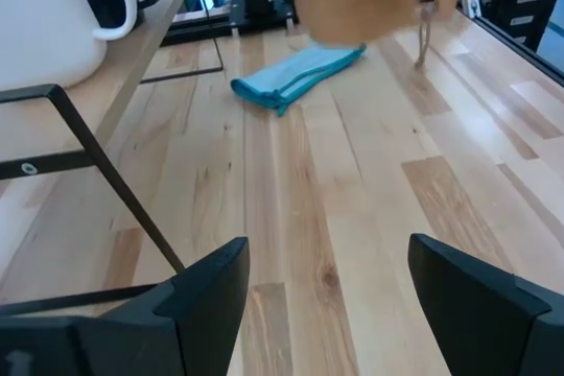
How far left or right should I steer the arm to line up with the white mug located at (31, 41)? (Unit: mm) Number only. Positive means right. -164
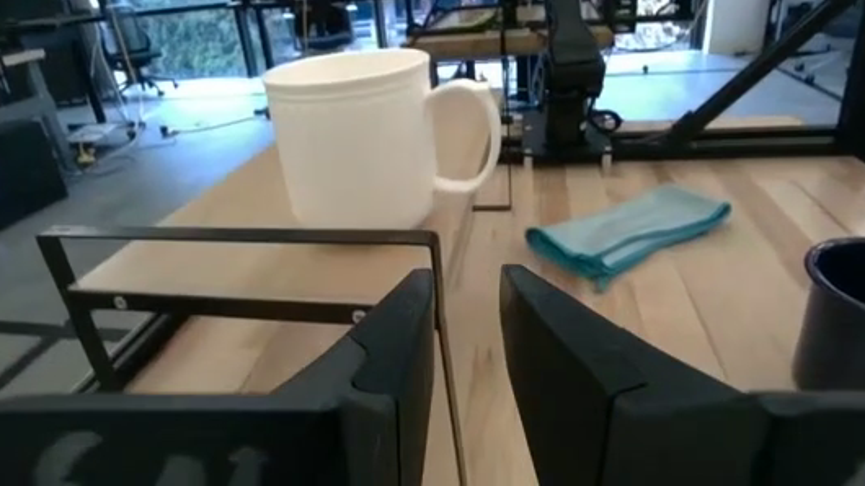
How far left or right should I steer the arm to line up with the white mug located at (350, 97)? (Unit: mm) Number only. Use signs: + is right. -41
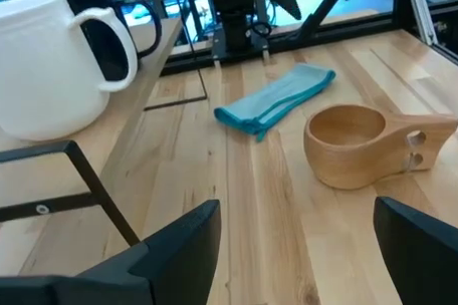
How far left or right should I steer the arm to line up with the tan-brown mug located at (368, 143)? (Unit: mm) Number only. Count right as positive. +90
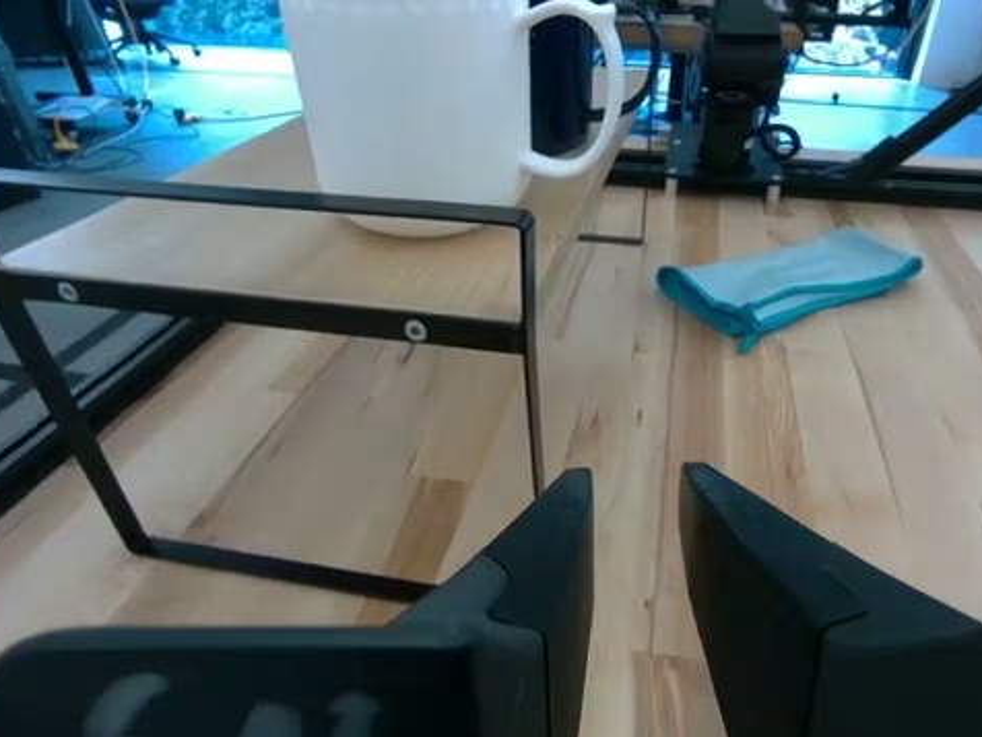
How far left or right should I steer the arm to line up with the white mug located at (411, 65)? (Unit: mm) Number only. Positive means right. -62
